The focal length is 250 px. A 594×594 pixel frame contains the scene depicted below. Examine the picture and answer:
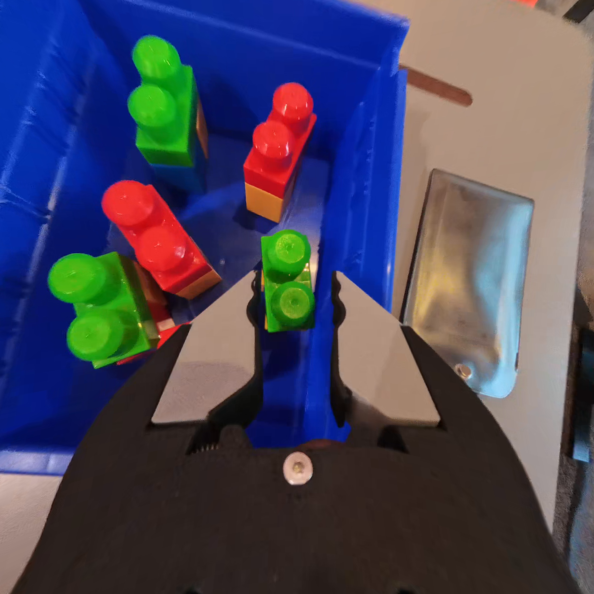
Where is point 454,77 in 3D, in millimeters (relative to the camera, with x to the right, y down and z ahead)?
(177, -247, 280)

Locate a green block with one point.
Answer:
[287,282]

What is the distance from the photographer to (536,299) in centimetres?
25.8

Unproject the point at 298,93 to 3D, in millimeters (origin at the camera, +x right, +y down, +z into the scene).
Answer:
(1, -130, 160)

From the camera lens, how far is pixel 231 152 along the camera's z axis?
0.231 m

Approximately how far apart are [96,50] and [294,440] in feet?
1.038

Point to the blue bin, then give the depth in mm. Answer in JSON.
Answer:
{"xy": [363, 180], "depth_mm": 171}

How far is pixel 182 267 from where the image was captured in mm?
147

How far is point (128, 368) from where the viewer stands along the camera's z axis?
0.198 metres

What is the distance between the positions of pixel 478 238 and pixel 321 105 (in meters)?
0.192

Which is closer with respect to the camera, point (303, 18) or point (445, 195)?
point (303, 18)

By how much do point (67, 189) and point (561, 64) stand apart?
540 millimetres

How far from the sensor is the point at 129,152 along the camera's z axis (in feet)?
0.710

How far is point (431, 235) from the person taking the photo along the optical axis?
24.2 centimetres

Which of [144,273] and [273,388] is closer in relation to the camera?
[144,273]

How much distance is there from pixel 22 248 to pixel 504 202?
15.52 inches

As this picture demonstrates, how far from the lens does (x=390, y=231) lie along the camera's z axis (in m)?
0.132

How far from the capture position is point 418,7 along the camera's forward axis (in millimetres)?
285

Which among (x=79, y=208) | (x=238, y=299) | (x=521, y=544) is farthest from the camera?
(x=79, y=208)
